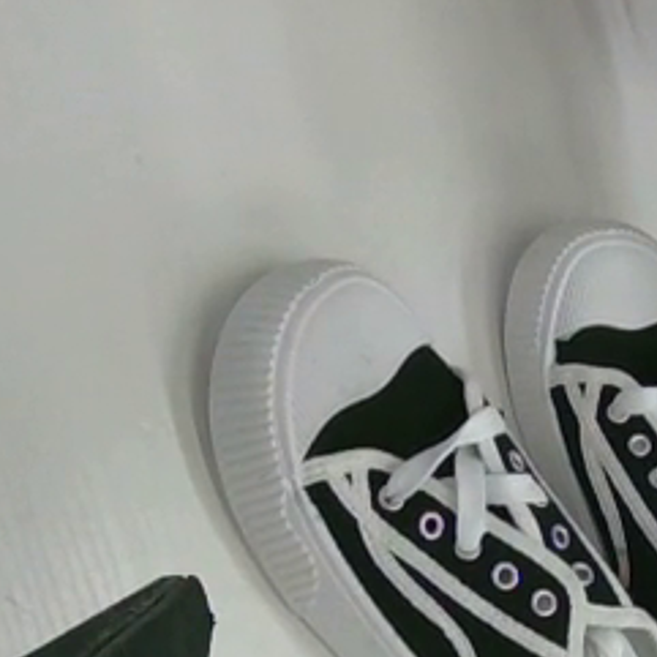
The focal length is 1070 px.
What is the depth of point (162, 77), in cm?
36.8
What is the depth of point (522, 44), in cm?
49.9
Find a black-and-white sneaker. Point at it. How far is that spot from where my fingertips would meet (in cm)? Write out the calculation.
Where the fingertips would meet: at (478, 602), depth ≈ 14.9 cm
Black-and-white sneaker: at (388, 502), depth ≈ 34.6 cm
Forward = object depth − fingertip depth = 34.6 − 14.9 = 19.7 cm
Right of the fingertips ≈ -2.8 cm
Down from the fingertips ≈ -0.7 cm
Distance = √(forward² + right² + down²) = √(19.7² + (-2.8)² + (-0.7)²) = 19.9 cm
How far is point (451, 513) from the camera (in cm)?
35.0
